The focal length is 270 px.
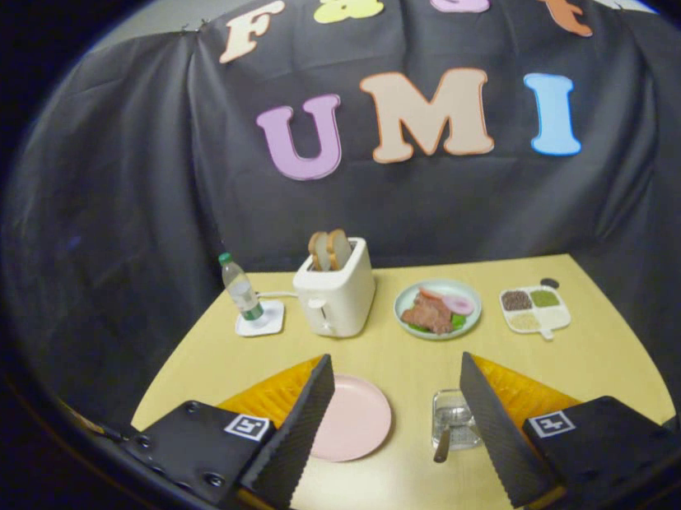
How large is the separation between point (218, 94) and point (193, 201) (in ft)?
1.67

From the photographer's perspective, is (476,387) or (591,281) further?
(591,281)

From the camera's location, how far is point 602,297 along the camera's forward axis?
0.44 meters

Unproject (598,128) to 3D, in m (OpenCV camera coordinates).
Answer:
(0.744, -0.463, 0.439)

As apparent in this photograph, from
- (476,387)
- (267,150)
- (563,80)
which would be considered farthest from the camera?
(267,150)

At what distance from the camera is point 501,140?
60.1 centimetres

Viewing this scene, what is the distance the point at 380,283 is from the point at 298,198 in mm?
430

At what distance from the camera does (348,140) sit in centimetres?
74.9

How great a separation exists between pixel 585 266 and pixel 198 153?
158.5cm

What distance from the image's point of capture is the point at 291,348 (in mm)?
598

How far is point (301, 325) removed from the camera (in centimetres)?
67.3

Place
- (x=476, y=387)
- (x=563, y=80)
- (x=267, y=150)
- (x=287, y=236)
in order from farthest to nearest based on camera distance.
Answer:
(x=287, y=236)
(x=267, y=150)
(x=563, y=80)
(x=476, y=387)

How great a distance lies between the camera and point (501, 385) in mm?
88

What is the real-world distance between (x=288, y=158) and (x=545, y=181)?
2.699 feet

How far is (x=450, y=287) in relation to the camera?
2.096ft

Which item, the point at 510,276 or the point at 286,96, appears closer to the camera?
the point at 510,276

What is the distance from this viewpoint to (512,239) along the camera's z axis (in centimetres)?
73.1

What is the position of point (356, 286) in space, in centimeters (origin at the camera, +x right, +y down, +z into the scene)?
(3.4, 7.7, 57.3)

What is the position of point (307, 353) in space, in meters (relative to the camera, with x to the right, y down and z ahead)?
(-0.084, 0.252, 0.574)

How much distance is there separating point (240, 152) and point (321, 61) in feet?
1.50

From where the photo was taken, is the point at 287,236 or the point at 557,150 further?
the point at 287,236

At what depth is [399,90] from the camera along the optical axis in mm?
624

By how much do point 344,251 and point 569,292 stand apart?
0.59m
